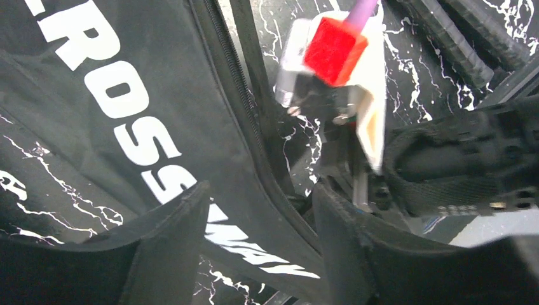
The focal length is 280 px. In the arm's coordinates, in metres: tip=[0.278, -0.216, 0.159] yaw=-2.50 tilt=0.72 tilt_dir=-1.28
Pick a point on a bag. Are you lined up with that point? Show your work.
Bag: at (114, 107)
Going straight down, the gripper lands at: (222, 144)
Error right in the picture ≈ -0.091 m
Error up in the picture ≈ 0.039 m
Picture right, in the arm's axes = (cos(yaw), sin(yaw)) = (cos(-2.50), sin(-2.50)) = (-0.801, -0.598)
Picture up, in the arm's axes = (-sin(yaw), cos(yaw)) = (0.598, -0.801)
Move = error right × picture right + error up × picture up = -0.091 × (-0.801, -0.598) + 0.039 × (0.598, -0.801) = (0.096, 0.023) m
Target = tip + move = (0.278, -0.216) + (0.096, 0.023) = (0.374, -0.193) m
Length of the move = √(0.096² + 0.023²) = 0.099 m
Lined up (within 0.02 m)? 0.099 ≥ 0.02, so no
